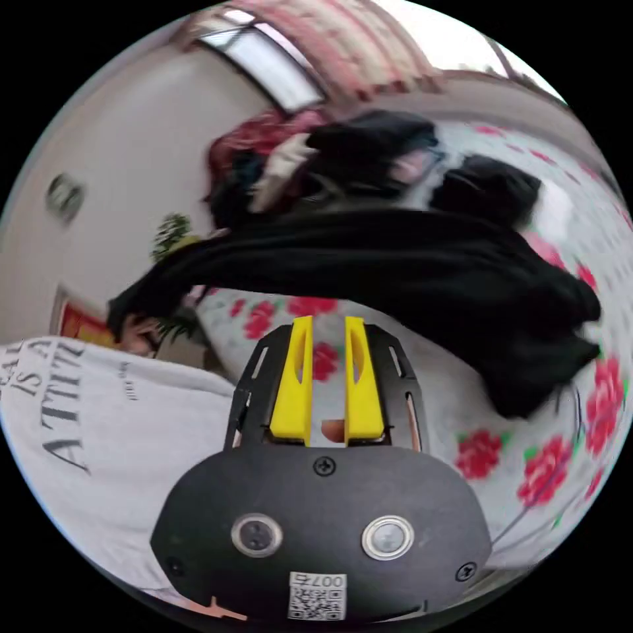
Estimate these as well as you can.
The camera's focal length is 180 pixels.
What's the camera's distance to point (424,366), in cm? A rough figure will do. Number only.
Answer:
22
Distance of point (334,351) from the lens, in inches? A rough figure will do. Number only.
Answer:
12
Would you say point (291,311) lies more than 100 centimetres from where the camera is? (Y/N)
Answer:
N
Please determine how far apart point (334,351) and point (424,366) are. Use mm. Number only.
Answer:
140
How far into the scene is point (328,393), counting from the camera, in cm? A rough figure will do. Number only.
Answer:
27
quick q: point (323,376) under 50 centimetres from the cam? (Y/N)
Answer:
Y
